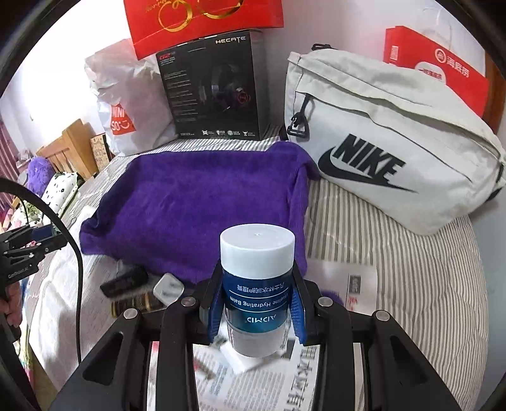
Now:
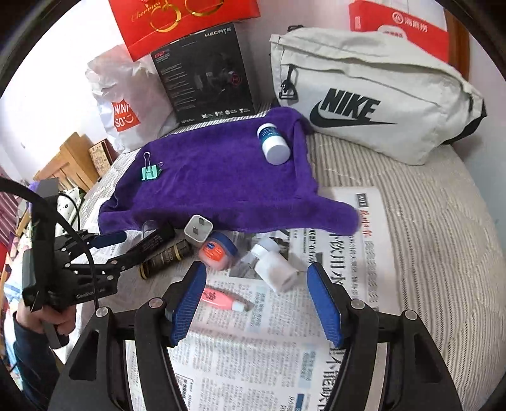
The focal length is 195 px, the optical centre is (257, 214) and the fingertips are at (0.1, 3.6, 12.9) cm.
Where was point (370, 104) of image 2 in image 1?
[393, 163]
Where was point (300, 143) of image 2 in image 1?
[300, 198]
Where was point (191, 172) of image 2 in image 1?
[176, 204]
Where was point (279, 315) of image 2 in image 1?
[238, 391]
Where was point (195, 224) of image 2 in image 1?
[165, 285]
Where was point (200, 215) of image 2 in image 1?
[172, 273]
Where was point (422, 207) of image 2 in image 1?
[418, 291]
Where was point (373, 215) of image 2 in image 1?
[361, 305]
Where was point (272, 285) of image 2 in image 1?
[240, 359]
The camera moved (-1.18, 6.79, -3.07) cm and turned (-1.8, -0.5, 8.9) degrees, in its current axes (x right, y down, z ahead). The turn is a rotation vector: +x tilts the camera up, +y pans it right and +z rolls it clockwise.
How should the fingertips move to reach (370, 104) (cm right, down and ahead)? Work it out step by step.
Same point in image 1: (393, 163)
Lens distortion: too large to triangulate
Depth ≈ 21.2 cm
Right of the camera ≈ 16.4 cm
Down from the camera ≈ -16.0 cm
Offset = (right, down, depth) − fingertips = (16.4, -16.0, 21.2) − (0.1, 3.6, 12.9) = (16.3, -19.6, 8.3) cm
Between the fingers? no
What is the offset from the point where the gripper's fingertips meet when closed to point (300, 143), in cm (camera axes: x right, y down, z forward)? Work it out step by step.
Same point in image 1: (300, 198)
Lens distortion: too large to triangulate
Depth ≈ 25.5 cm
Right of the camera ≈ 6.0 cm
Down from the camera ≈ -10.0 cm
Offset = (right, down, depth) − fingertips = (6.0, -10.0, 25.5) − (0.1, 3.6, 12.9) = (5.9, -13.6, 12.6) cm
Between the fingers? no
